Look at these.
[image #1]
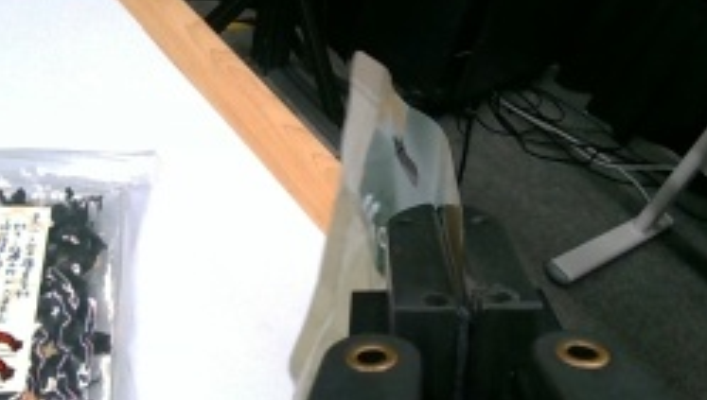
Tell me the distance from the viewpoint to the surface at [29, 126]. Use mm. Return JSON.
{"answer_mm": 442}
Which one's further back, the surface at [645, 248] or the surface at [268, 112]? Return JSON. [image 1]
{"answer": "surface at [645, 248]"}
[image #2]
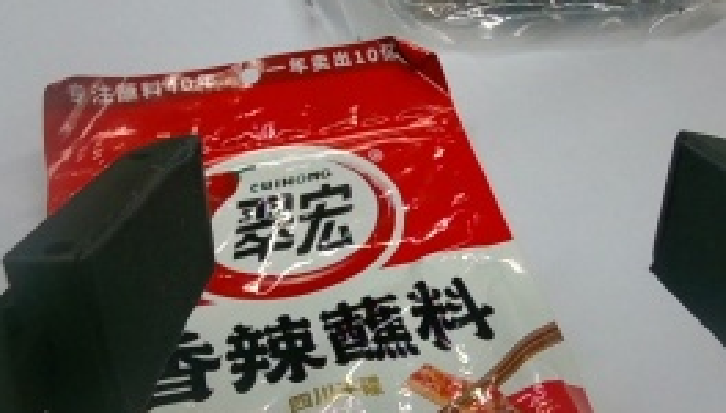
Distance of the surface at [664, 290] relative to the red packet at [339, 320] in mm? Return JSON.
{"answer_mm": 117}
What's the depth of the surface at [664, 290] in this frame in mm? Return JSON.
{"answer_mm": 207}
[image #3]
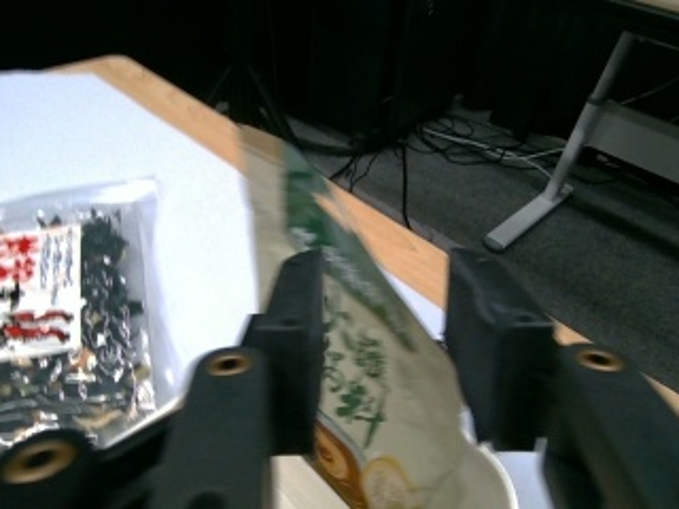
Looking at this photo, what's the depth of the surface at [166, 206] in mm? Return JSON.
{"answer_mm": 403}
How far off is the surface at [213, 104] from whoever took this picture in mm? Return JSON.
{"answer_mm": 1587}
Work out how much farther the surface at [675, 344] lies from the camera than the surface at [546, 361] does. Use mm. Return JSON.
{"answer_mm": 1156}
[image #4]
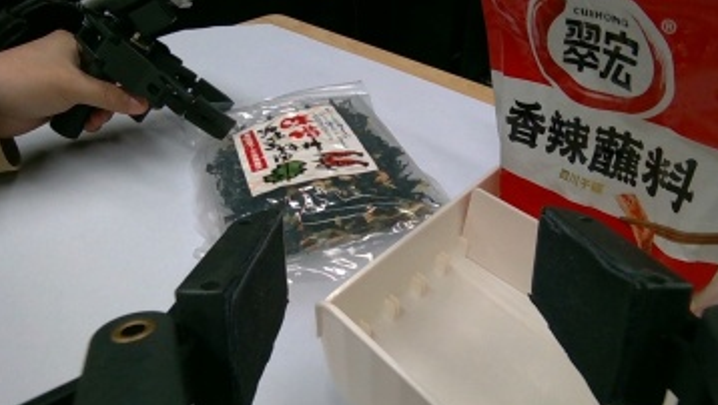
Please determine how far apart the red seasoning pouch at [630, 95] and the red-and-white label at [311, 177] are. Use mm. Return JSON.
{"answer_mm": 213}
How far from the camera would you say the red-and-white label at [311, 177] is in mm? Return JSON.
{"answer_mm": 333}
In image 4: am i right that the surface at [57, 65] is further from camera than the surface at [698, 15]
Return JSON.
{"answer": true}
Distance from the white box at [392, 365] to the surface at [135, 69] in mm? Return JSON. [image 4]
{"answer_mm": 322}
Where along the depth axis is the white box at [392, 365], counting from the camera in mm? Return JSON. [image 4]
{"answer_mm": 150}
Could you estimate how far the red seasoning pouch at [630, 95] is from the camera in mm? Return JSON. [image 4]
{"answer_mm": 194}
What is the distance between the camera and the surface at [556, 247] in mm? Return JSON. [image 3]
{"answer_mm": 1480}
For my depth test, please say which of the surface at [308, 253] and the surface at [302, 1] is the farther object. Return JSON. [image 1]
{"answer": "surface at [302, 1]"}
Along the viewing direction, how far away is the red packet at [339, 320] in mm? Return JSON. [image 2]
{"answer_mm": 187}
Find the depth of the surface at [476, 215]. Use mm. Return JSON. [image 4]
{"answer_mm": 279}
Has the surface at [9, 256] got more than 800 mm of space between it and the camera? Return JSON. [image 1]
{"answer": false}
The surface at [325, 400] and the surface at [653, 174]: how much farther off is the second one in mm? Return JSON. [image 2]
{"answer_mm": 87}
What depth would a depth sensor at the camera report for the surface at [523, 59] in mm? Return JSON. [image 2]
{"answer_mm": 309}
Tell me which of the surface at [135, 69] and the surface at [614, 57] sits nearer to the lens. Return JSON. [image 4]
{"answer": "surface at [614, 57]"}
